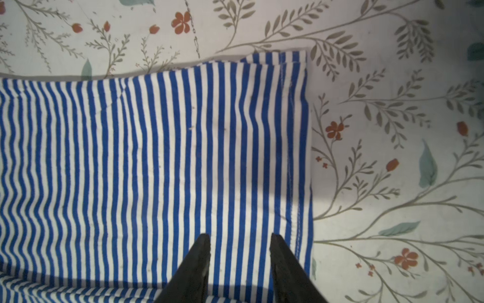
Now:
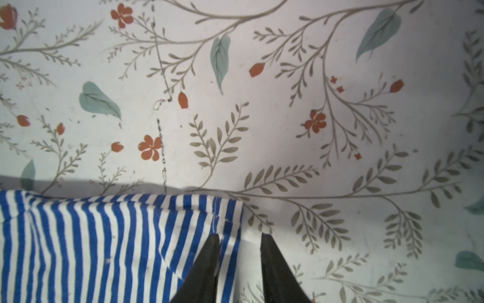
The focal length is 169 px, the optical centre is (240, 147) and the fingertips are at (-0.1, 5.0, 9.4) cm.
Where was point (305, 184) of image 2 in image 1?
[318, 19]
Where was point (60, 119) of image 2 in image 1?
[105, 18]
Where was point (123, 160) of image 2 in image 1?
[161, 39]
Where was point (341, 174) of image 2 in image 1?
[348, 2]
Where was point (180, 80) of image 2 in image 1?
out of view
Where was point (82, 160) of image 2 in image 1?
[127, 49]
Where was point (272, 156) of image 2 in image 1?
[286, 3]
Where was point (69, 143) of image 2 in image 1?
[115, 36]
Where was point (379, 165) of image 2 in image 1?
out of view
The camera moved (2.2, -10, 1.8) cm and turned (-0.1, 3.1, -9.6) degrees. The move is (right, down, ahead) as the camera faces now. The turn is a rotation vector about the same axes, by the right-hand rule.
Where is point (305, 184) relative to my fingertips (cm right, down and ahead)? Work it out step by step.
Same point in image 1: (318, 19)
Lens distortion: small
Corrected for the turn = (318, 19) rotated by (0.1, -3.1, 9.6) degrees = (327, 36)
Disparity in y = 36 - 184 = -148 px
Pixels from centre = 36 - 147 = -111 px
Depth = (focal length · move down - pixels from centre · move ahead) / disparity = (169 · (-10) - (-111) · 1.8) / (-148) = (-1690 - (-199.8)) / (-148) = -1490.2 / (-148) = 10.1 cm
Right of the camera = (x - centre x) · depth / focal length = (305 - 240) · 10.1 / 169 = 3.9 cm
Down from the camera = (y - centre y) · depth / focal length = (184 - 147) · 10.1 / 169 = 2.2 cm
From the fingertips = (right, down, depth) - fingertips = (3.9, 2.2, 10.1) - (-0.1, 5.0, 9.4) = (4.0, -2.8, 0.7) cm
If I closed now, would that point be between the fingertips? no
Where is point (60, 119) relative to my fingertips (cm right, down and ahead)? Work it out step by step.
Same point in image 1: (105, 18)
Lens distortion: small
Corrected for the turn = (105, 18) rotated by (0.1, -3.1, 9.6) degrees = (114, -10)
Disparity in y = -10 - 119 = -129 px
Pixels from centre = -10 - 147 = -157 px
Depth = (focal length · move down - pixels from centre · move ahead) / disparity = (169 · (-10) - (-157) · 1.8) / (-129) = (-1690 - (-282.6)) / (-129) = -1407.4 / (-129) = 10.9 cm
Right of the camera = (x - centre x) · depth / focal length = (60 - 240) · 10.9 / 169 = -11.6 cm
Down from the camera = (y - centre y) · depth / focal length = (119 - 147) · 10.9 / 169 = -1.8 cm
From the fingertips = (right, down, depth) - fingertips = (-11.6, -1.8, 10.9) - (-0.1, 5.0, 9.4) = (-11.5, -6.8, 1.5) cm
If I closed now, would that point be between the fingertips? no
